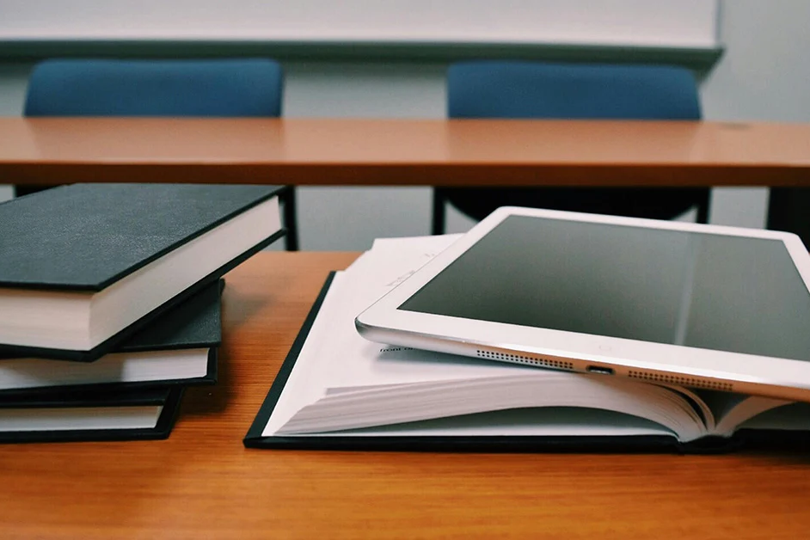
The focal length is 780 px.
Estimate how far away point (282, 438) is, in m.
0.272
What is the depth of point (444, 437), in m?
0.269
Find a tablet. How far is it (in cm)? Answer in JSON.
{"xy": [636, 307], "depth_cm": 28.4}
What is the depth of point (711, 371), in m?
0.243
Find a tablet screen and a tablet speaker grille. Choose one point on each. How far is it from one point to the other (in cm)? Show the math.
Tablet screen: at (635, 287), depth ~ 30.2 cm
Tablet speaker grille: at (679, 380), depth ~ 24.4 cm
Difference across the image ~ 2.8 cm
Depth difference = 30.2 - 24.4 = 5.8 cm
Distance = sqrt(difference across the image**2 + depth difference**2) = sqrt(2.8**2 + 5.8**2) = 6.4 cm
